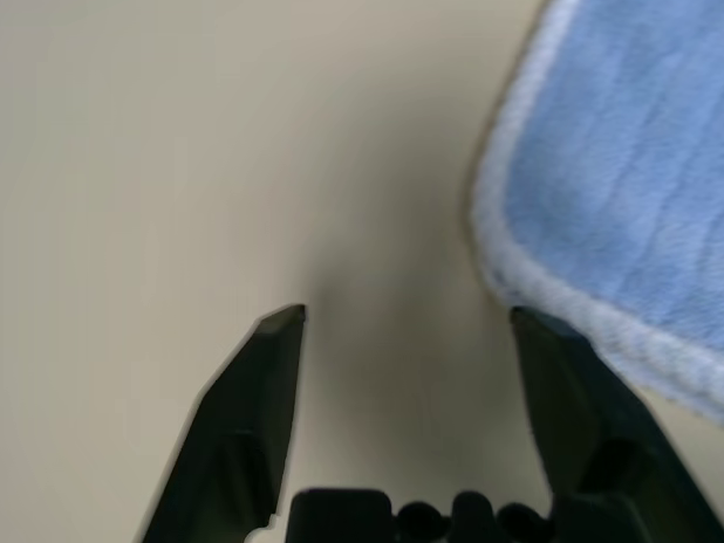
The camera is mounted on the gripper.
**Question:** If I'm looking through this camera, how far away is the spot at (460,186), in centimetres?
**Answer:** 15.7 cm or so.

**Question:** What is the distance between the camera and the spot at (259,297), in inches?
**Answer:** Somewhere near 7.4 in.

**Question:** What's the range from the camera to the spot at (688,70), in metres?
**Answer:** Estimated at 0.125 m.

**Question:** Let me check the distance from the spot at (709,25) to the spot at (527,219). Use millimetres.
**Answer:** Around 70 mm, point to point.

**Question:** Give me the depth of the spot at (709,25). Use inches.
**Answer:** 4.8 in, roughly.

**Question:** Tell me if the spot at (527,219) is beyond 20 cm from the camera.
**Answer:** Nope

